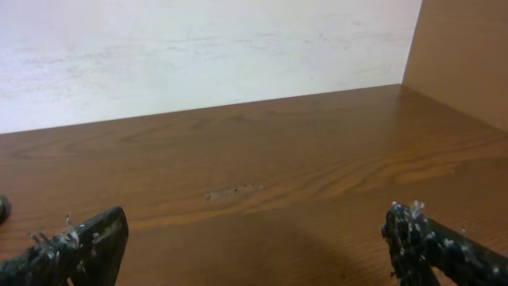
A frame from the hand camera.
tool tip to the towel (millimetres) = towel not visible
